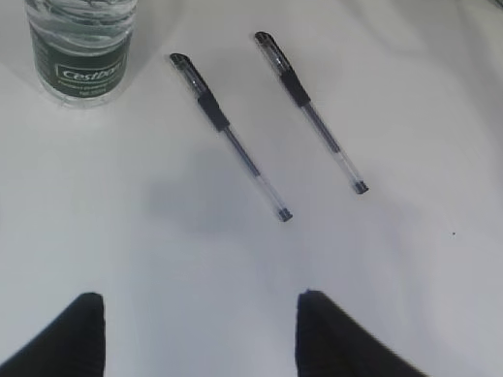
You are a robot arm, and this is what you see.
Shift needed to aim at the bottle at (x=81, y=22), excluding any forward motion in inches? Round it. Reply in plain English. Answer: 2 inches to the left and 3 inches up in the gripper's frame.
How far away from the fingertips is the pen at (x=206, y=100) in inches? Round it. Tell me briefly. Answer: Around 10 inches, I'd say.
how much further does the gripper need to advance to be level with the bottle at (x=81, y=22)
Use inches. Round it. Tell me briefly. Answer: 6 inches from the fingertips.
